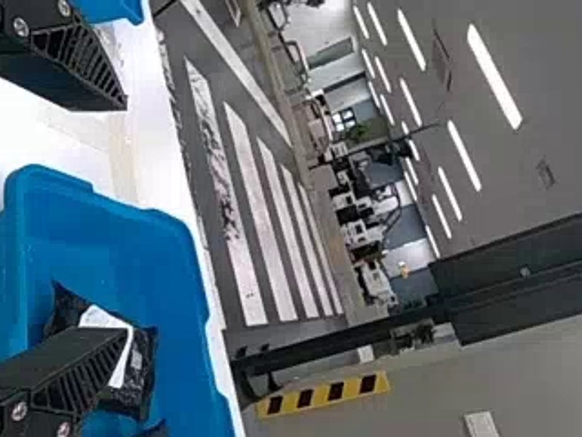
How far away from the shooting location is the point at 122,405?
334 millimetres

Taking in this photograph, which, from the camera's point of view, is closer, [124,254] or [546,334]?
[124,254]

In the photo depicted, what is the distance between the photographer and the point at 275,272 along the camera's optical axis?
143.20 inches

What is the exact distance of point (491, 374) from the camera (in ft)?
6.818

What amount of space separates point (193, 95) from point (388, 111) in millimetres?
5244

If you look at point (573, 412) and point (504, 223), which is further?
point (504, 223)

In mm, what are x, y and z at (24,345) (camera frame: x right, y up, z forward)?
(-166, -79, 235)

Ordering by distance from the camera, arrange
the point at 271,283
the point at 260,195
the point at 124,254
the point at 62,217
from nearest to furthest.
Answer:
the point at 62,217
the point at 124,254
the point at 271,283
the point at 260,195

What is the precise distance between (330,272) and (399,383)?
447.0cm

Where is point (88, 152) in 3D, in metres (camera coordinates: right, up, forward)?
(-0.245, 0.080, 0.461)

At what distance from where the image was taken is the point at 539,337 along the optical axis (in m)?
2.069

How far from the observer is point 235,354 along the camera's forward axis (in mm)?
2362

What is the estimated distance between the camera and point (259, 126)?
5.212 meters

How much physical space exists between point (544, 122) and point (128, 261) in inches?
169.17

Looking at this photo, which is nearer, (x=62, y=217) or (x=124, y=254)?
(x=62, y=217)

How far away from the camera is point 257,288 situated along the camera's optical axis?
120.39 inches

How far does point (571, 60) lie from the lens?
3072 mm

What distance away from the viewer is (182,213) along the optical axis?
2.085 feet

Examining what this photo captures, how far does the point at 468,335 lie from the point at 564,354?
2.665 ft

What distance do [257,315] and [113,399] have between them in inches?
103.52

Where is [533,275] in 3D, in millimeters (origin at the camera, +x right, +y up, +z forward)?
(864, -205, 1451)

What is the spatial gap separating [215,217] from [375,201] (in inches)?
240.91

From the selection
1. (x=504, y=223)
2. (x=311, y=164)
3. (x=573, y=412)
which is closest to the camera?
(x=573, y=412)
